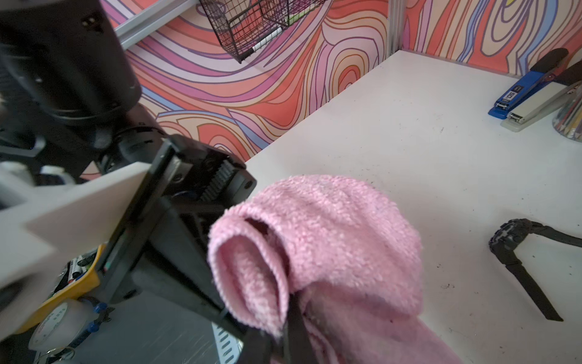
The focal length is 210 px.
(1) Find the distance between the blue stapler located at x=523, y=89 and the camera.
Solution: Around 42.6 cm.
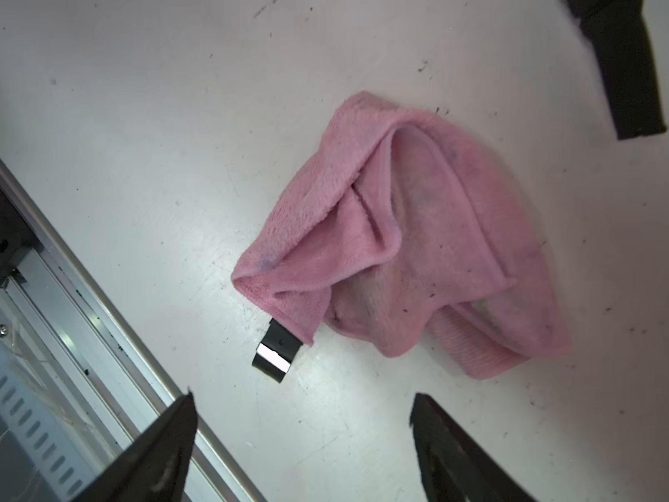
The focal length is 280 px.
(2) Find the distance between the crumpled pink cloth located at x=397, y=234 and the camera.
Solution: Around 13.9 cm.
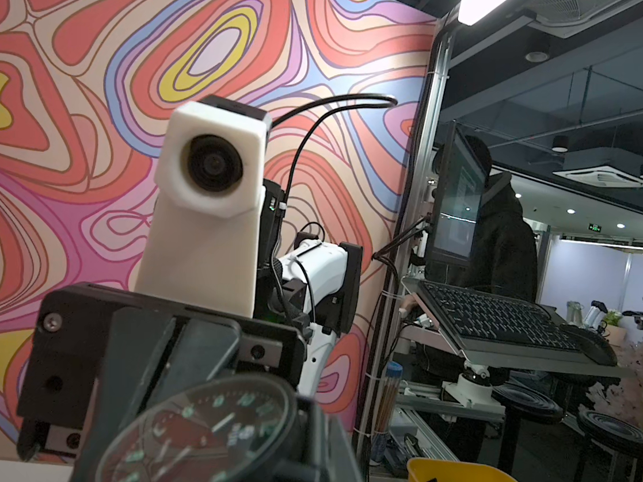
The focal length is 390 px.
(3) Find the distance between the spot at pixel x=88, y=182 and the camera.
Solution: Around 67.5 cm.
